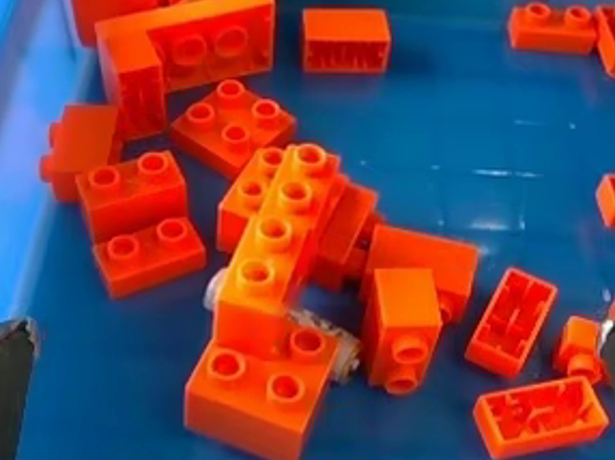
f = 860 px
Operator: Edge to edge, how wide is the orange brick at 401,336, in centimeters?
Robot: approx. 2.0 centimeters
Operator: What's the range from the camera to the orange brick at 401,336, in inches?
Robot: approx. 8.3 inches
